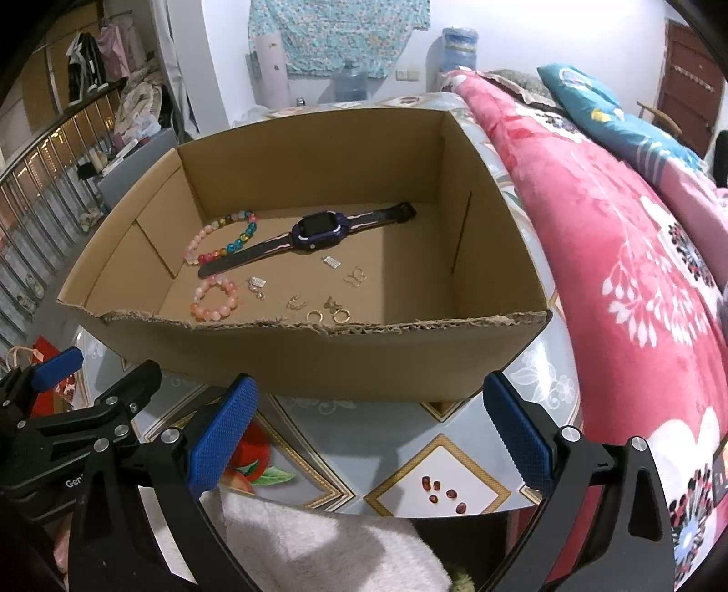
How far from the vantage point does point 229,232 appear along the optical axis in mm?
306

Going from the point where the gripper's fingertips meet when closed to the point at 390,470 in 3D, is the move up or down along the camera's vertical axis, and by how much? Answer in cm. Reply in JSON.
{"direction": "down", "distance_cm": 6.4}

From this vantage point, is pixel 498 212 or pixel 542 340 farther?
pixel 542 340

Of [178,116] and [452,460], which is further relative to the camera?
[178,116]

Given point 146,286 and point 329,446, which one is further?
point 146,286

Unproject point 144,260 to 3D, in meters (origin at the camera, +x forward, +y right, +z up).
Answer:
(0.216, -0.234, 0.042)

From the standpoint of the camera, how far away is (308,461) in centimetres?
15.2

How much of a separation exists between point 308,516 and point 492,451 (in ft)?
0.417

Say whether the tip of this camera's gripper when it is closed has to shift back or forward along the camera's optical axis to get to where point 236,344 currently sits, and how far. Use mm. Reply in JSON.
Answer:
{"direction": "back", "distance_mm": 30}

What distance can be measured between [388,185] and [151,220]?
26.9 cm

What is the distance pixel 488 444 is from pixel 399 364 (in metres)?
0.097

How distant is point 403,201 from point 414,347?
262 millimetres

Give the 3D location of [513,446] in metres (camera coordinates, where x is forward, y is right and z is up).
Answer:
(0.077, 0.047, -0.049)

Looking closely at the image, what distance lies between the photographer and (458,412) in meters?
0.162

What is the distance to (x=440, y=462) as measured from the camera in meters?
0.145

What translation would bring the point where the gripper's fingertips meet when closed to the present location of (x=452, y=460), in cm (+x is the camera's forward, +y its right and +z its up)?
(1.6, 4.8, -6.0)

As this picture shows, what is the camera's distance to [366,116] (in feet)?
0.770

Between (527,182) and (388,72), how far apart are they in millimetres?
1959

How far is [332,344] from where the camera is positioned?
94mm

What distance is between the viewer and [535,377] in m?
0.164

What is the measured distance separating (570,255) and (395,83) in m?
2.109

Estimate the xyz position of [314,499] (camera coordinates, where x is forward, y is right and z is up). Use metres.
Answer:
(0.138, -0.035, -0.121)

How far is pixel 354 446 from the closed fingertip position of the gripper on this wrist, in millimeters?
61

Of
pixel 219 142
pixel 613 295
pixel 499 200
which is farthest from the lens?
pixel 219 142

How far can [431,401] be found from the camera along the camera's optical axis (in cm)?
16.6

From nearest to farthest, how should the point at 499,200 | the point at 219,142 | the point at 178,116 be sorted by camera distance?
1. the point at 499,200
2. the point at 219,142
3. the point at 178,116

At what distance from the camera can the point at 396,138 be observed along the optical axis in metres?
0.254
